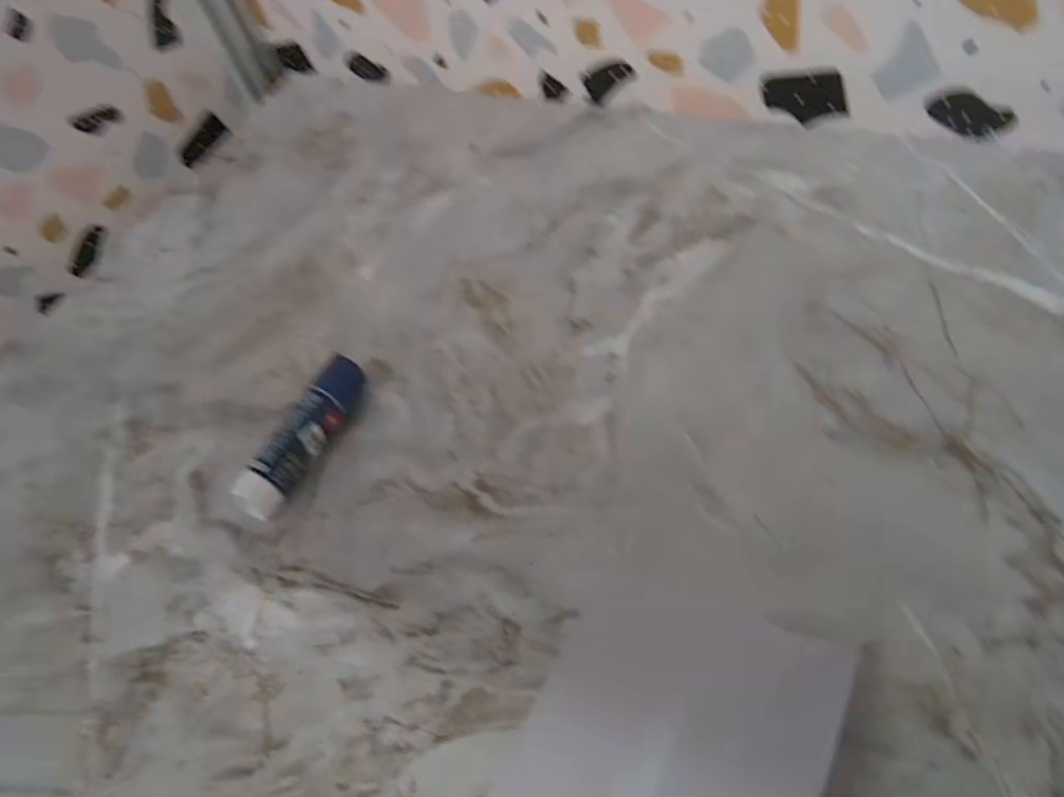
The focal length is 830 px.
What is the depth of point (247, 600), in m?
0.43
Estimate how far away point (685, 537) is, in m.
0.38
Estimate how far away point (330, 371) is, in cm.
48.0
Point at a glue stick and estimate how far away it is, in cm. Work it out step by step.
Location: (303, 433)
Endpoints: (244, 515), (360, 367)
Span in pixels = √((360 − 244)² + (515 − 367)²) = 188 px
Physical span ≈ 10.1 cm
Depth = focal length × physical span / span in pixels = 830 × 10.1 / 188 = 44.6 cm
